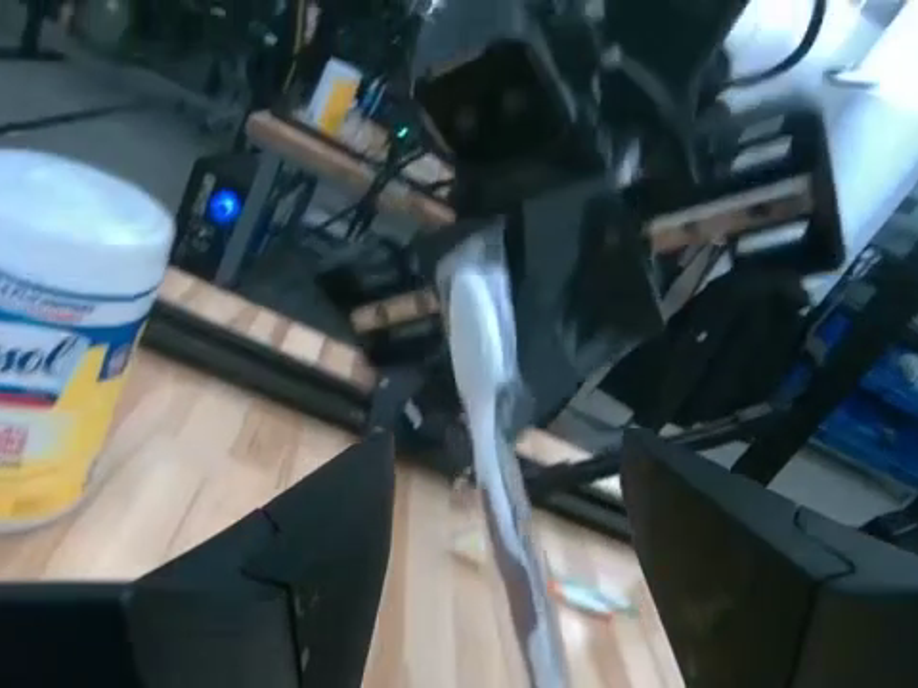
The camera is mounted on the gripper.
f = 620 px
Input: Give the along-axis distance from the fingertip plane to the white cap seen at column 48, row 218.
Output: 8 inches
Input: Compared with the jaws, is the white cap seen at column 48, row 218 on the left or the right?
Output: left
